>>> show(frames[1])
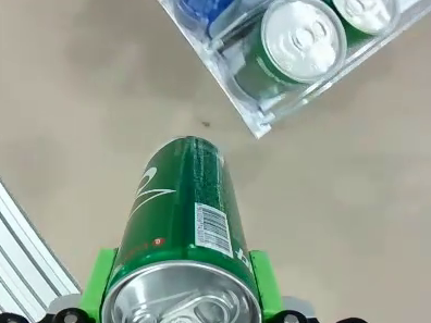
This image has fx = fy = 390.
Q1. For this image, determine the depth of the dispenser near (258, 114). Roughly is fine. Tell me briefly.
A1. About 353mm.

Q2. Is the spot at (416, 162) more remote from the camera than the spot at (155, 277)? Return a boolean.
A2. True

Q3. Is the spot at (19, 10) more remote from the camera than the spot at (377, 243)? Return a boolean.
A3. False

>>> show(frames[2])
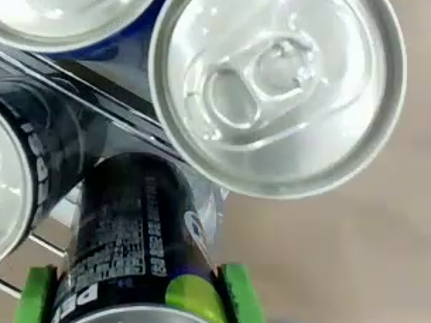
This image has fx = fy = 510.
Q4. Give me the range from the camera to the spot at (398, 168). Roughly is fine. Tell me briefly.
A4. Approximately 251mm.

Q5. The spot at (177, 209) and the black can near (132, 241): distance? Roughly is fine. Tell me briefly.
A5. Approximately 31mm.

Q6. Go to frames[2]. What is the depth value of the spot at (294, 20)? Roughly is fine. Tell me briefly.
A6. The spot at (294, 20) sits about 96mm away.

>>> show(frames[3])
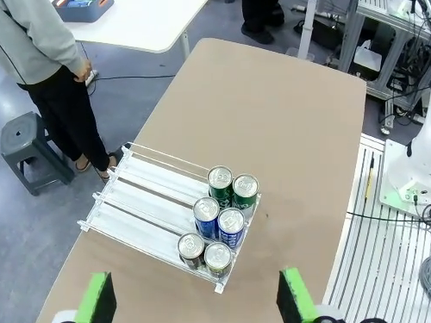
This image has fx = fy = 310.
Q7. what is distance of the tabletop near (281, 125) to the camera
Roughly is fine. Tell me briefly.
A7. 853mm.

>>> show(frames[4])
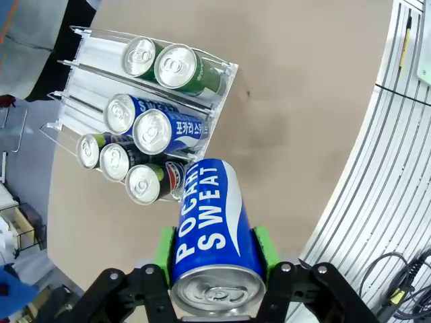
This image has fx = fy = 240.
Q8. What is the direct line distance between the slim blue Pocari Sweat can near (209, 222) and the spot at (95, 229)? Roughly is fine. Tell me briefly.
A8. Roughly 479mm.

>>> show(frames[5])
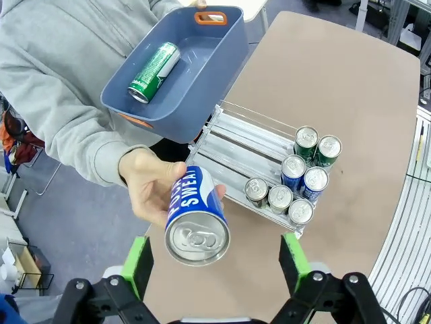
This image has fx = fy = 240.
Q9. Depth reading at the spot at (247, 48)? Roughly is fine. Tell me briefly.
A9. About 453mm.

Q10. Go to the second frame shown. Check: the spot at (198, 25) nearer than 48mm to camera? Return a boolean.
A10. False

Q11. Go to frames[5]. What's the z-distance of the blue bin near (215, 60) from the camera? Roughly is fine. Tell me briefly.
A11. Estimated at 375mm.

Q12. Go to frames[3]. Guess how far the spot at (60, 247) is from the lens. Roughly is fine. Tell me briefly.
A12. 1592mm or so.

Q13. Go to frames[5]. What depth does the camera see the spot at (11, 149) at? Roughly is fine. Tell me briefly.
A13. I'd say 1607mm.

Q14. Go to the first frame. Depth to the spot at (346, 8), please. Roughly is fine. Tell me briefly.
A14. It's about 219mm away.

